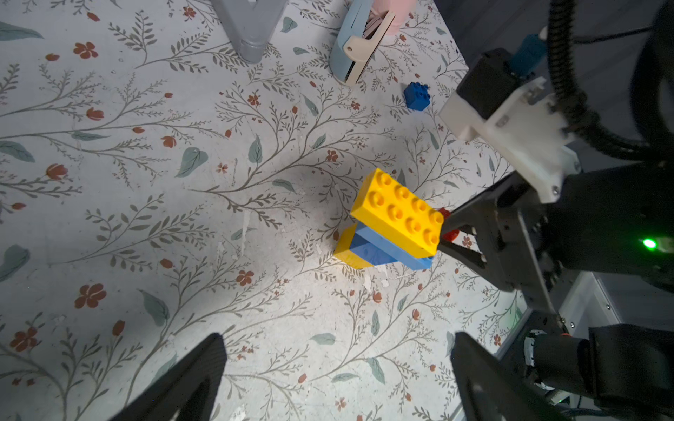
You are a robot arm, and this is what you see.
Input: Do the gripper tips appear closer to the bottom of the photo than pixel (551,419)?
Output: no
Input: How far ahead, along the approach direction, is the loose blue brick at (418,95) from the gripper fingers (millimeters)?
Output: 339 millimeters
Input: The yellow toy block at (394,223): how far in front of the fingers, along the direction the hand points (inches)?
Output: 3.0 inches
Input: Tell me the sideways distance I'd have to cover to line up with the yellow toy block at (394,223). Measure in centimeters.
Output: 3.9 centimeters to the right
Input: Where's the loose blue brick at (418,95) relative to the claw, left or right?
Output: right
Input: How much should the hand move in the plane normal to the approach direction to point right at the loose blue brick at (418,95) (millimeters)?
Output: 127 millimeters to the right, 71 millimeters up
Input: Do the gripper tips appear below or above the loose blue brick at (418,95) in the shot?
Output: below
